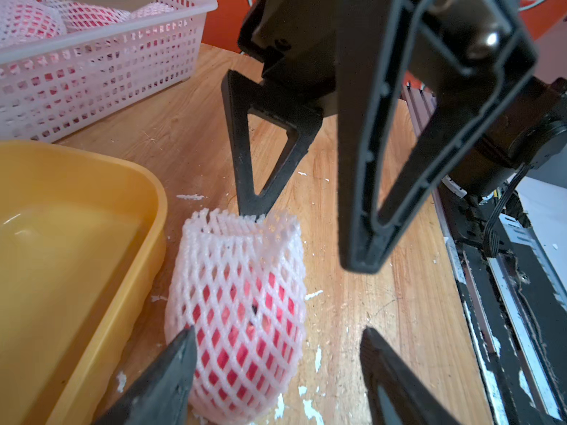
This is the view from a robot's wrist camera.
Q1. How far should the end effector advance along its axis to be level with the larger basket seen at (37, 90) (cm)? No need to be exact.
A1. 19 cm

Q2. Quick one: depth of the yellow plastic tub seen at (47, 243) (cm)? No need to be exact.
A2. 20 cm

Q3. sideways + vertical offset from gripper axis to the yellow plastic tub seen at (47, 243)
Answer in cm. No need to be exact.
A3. Left by 19 cm, down by 3 cm

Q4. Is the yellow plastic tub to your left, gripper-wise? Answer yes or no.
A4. Yes

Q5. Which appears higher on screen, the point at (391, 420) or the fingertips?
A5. The fingertips

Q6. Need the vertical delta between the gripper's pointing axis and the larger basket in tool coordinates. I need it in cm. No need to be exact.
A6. Up by 7 cm

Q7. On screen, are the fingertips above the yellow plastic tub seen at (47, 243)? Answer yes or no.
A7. No

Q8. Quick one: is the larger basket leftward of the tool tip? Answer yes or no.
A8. Yes

